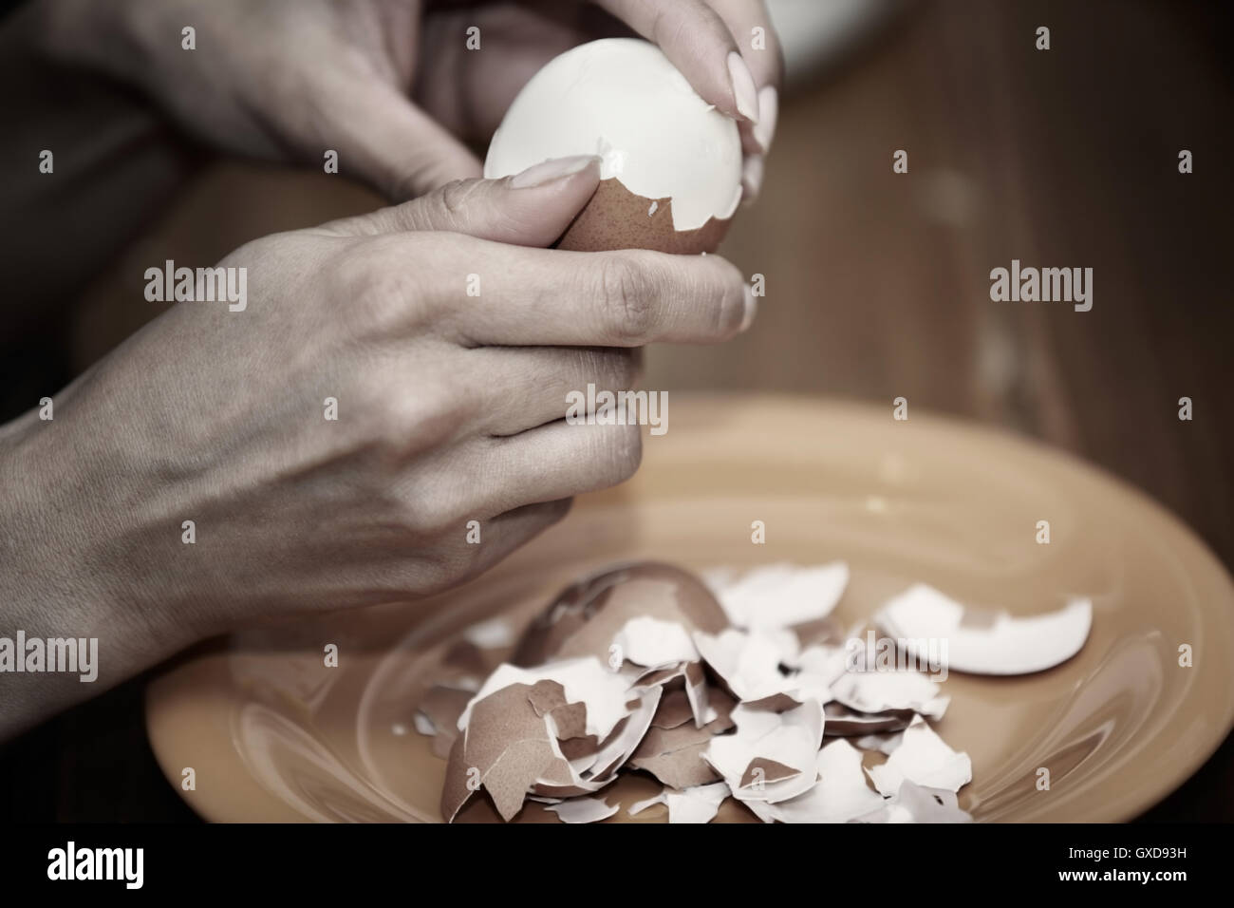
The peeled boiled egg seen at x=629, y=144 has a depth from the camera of 12.2 inches.
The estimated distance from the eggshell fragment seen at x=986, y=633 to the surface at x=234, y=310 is 6.1 inches.
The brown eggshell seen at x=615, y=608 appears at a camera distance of 13.2 inches.
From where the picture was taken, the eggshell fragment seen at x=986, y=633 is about 13.3 inches away.
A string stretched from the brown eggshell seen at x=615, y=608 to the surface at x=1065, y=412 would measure 6.4 inches.
